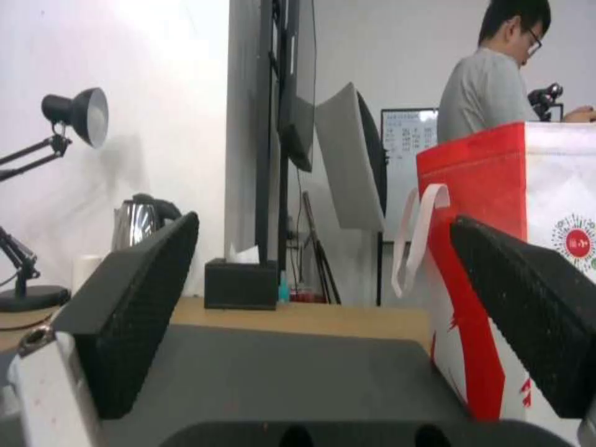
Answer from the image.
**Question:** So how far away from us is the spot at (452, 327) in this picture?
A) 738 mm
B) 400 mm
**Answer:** B

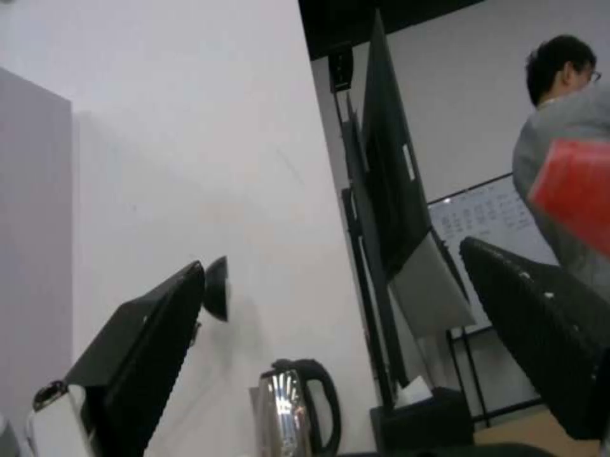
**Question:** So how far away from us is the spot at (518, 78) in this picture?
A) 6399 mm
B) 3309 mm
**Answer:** B

